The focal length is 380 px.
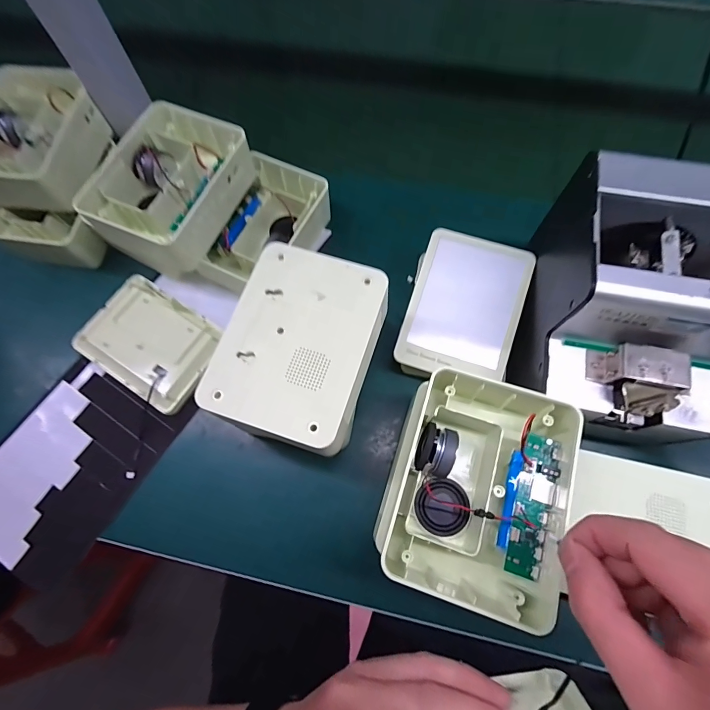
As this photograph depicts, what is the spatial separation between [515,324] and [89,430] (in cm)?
41.7

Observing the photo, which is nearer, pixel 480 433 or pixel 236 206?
pixel 480 433

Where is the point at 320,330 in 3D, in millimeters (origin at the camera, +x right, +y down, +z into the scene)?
(-25, -17, 270)

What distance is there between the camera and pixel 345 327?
270 mm

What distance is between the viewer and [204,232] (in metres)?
0.356

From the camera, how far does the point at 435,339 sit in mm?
350

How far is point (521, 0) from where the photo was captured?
56.0 centimetres

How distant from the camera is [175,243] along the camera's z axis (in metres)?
0.327

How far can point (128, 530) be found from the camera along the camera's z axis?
1.093 feet

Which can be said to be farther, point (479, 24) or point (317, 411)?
point (479, 24)

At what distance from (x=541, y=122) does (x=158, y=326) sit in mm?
519

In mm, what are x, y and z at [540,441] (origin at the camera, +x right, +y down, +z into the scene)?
(133, 62, 269)

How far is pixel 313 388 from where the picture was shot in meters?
0.259

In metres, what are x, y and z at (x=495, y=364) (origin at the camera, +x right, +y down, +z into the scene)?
(0.127, 0.009, 0.341)

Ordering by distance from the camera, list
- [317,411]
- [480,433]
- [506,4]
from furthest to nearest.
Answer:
[506,4]
[480,433]
[317,411]

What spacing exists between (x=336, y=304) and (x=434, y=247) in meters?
0.140

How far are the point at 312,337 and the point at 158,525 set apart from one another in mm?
228

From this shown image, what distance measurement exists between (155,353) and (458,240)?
316 millimetres

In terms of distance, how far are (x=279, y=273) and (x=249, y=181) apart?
0.550 feet

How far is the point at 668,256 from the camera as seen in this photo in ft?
0.864

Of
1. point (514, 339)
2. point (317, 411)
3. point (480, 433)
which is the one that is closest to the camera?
point (317, 411)

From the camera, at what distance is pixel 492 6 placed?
1.866ft
